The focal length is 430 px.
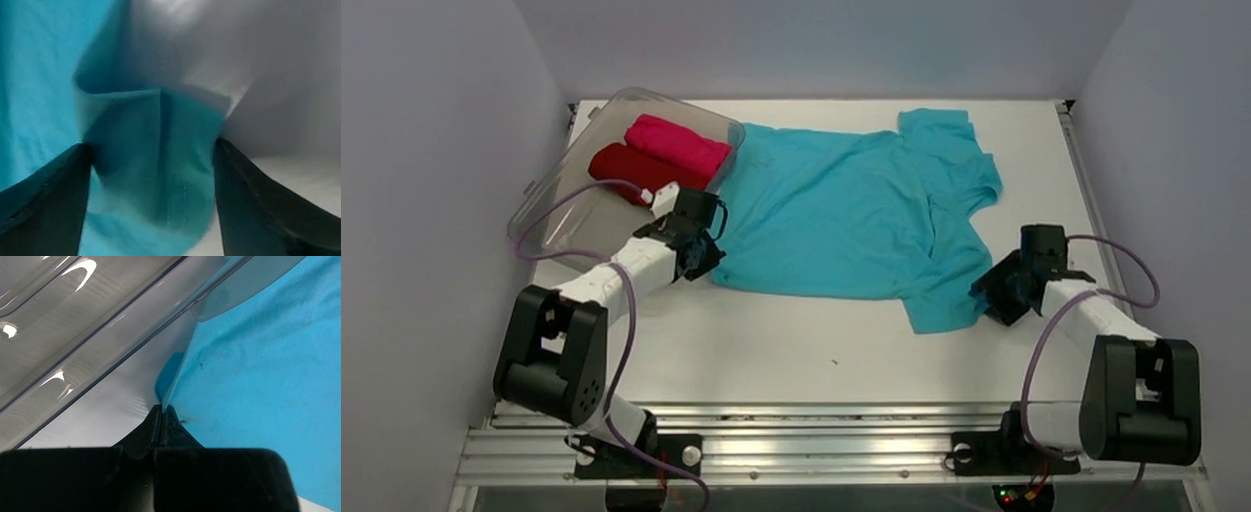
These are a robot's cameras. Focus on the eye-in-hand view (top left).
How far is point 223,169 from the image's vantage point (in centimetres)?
11.4

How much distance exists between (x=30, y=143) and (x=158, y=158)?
0.06 m

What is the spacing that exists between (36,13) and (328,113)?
0.10m

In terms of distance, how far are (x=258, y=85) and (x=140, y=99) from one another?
1.50 inches

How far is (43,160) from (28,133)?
13mm

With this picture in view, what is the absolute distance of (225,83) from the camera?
0.13 m

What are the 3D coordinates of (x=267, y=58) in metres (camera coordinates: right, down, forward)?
(0.028, -0.020, 0.124)

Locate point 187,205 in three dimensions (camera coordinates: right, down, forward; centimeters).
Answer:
(0.6, 2.9, 16.3)

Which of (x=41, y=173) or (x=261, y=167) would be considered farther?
(x=261, y=167)

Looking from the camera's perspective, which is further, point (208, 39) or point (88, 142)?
point (88, 142)

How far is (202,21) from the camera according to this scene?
12.4 centimetres

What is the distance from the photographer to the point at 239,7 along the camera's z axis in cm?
11.8

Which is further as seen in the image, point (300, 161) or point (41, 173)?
point (300, 161)

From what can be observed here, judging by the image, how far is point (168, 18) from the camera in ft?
0.42

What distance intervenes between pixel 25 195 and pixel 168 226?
0.08 metres

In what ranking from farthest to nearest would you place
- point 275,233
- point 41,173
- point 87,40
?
1. point 87,40
2. point 41,173
3. point 275,233

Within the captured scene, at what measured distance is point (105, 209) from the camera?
166 millimetres

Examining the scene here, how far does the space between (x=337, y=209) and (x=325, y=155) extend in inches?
0.89

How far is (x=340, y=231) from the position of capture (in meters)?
0.07

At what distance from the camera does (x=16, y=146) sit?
0.18m

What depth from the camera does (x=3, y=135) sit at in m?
0.17

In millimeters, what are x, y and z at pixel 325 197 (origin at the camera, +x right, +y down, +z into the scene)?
(52, 23, 146)

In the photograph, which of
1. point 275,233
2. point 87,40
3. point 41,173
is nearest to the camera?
point 275,233
